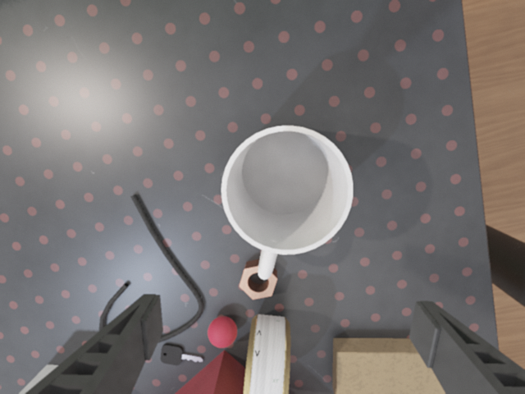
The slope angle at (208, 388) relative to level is 90 deg.
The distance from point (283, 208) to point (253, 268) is 6 cm.
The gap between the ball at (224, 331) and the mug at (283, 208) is 8 cm.
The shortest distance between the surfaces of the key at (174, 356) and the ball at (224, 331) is 4 cm.
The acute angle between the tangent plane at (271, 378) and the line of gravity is 61 deg.
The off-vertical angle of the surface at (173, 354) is 90 deg.
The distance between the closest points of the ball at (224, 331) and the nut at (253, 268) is 3 cm.
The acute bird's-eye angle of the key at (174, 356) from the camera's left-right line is 9 deg.
